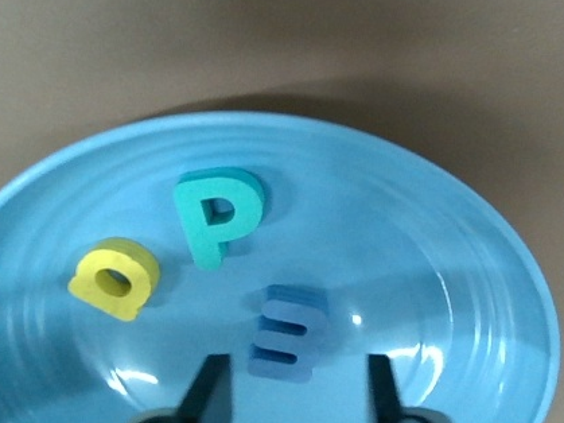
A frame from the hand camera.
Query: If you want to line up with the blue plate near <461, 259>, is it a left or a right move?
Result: right
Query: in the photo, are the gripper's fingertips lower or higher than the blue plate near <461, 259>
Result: lower
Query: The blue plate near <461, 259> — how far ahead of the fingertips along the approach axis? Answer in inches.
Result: 0.2
